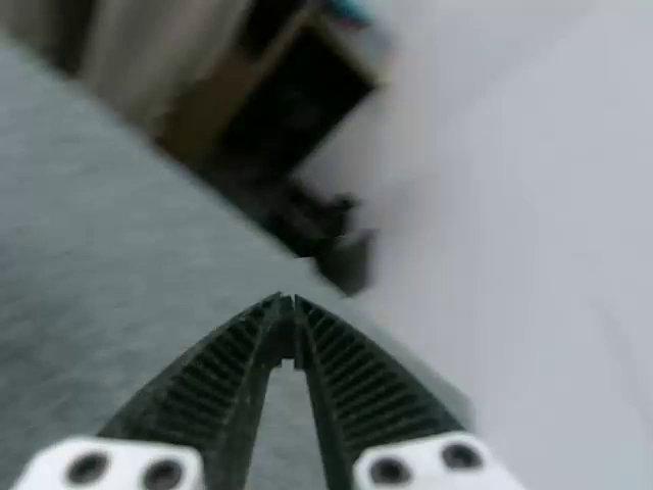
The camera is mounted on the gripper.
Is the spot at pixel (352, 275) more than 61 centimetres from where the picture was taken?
yes

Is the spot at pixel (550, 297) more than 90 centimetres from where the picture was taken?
no

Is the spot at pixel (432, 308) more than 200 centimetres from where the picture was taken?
no

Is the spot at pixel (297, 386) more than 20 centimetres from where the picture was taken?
yes

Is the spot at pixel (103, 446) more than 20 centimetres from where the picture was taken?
no

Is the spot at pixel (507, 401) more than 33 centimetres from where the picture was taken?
yes

